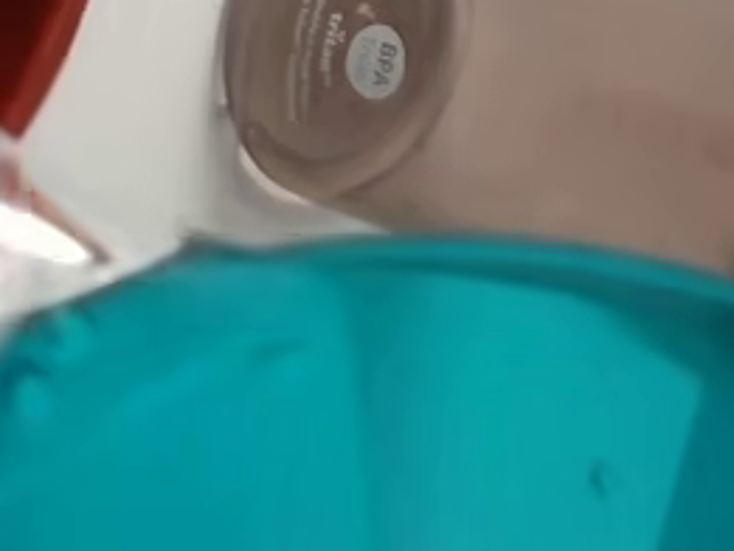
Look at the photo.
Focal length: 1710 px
Query: What's the distance from my viewpoint to the point at <679, 82> in cm?
Result: 23.9
Query: How long would a straight line from the point at <648, 4> to the point at <468, 88> be in cm?
Result: 3.2
Query: Figure out whether the point at <232, 220> or the point at <620, 105> is nearer the camera.
Result: point at <620, 105>
Query: The point at <648, 4> is how far from the camera in cm?
Result: 24.4
Query: At what distance from the camera does the point at <144, 136> appear in cm?
Result: 28.0
